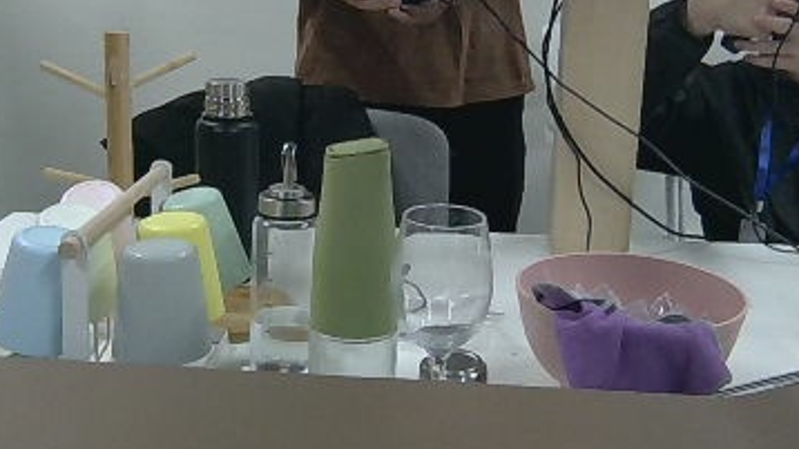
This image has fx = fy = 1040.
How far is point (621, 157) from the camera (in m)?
1.25
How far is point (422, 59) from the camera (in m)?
1.65
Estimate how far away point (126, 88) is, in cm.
101.8
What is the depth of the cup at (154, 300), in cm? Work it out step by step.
Real size ≈ 6.3 cm
Edge pixels: (119, 300), (206, 300)
Size in pixels = 206 - 119 = 87 px
Distance = focal length * real size / size in pixels = 1040 * 6.3 / 87 = 75.3 cm
